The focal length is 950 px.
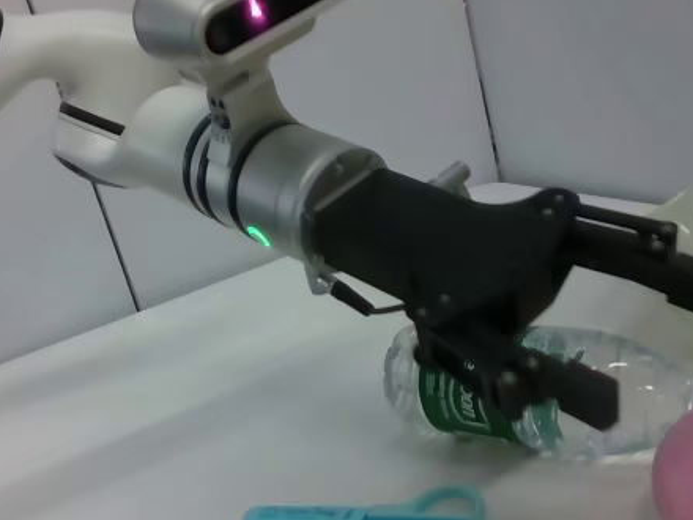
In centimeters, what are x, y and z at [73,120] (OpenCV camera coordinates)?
(-15.1, -7.7, 52.8)

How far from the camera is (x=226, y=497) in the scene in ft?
1.670

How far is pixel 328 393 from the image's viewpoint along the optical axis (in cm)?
60.8

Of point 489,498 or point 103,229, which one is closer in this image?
point 489,498

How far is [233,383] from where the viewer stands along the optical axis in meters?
0.666

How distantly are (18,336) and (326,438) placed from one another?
0.435 m

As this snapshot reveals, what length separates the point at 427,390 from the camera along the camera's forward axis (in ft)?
1.584

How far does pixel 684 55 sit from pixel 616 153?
13.1 centimetres

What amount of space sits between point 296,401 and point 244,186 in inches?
8.63

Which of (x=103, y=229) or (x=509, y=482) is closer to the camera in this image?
(x=509, y=482)

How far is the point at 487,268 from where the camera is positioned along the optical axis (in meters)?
0.356

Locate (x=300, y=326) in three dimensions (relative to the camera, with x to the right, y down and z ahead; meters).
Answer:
(-0.036, 0.053, 0.746)

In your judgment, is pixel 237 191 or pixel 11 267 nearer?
pixel 237 191

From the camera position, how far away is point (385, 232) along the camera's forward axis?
1.258 ft

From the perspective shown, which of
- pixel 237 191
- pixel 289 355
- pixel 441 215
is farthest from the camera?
pixel 289 355

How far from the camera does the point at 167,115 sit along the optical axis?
0.478 meters

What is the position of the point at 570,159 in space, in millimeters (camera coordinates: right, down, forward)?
(211, -94, 915)

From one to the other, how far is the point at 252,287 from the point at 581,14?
37.1 cm

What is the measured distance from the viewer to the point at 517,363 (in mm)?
328

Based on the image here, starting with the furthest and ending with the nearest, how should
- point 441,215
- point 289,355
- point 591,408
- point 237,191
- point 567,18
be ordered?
point 567,18, point 289,355, point 237,191, point 441,215, point 591,408

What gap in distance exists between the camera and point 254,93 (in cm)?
42.3

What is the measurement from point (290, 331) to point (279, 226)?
0.331 m

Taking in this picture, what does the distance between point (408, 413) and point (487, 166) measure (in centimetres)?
57.1
